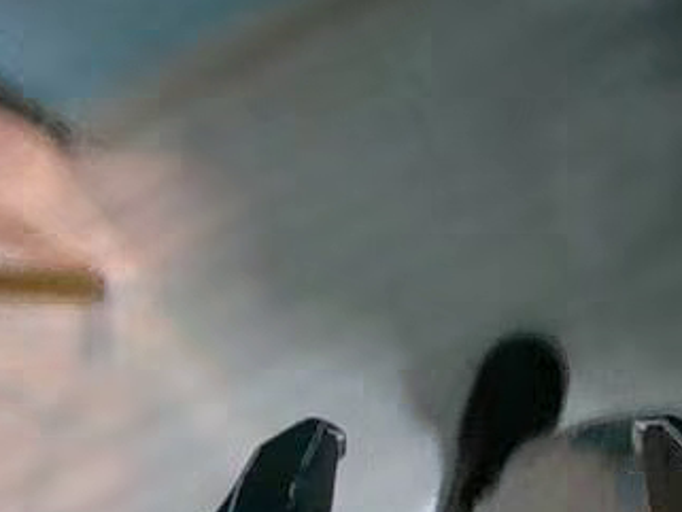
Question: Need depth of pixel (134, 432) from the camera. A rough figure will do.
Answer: Pixel (134, 432) has a depth from the camera of 64 cm.

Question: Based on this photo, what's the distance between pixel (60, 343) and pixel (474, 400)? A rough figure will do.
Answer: Straight-line distance, pixel (60, 343) to pixel (474, 400): 30 cm.

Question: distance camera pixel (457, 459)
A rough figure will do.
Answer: From the viewpoint of this photo, pixel (457, 459) is 61 cm away.

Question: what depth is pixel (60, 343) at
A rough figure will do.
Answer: Looking through the camera, pixel (60, 343) is about 65 cm away.

